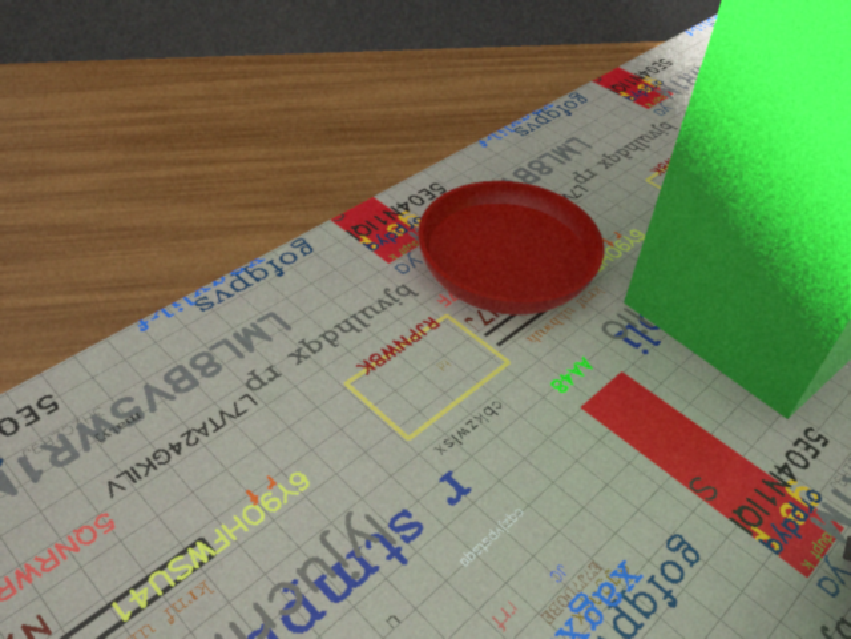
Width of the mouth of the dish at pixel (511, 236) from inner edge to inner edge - 67 millimetres
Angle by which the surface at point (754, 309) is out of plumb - 0°
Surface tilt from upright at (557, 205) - 18°
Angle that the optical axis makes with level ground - 46°
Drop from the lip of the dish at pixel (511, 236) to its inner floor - 8 millimetres
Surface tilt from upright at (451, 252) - 90°
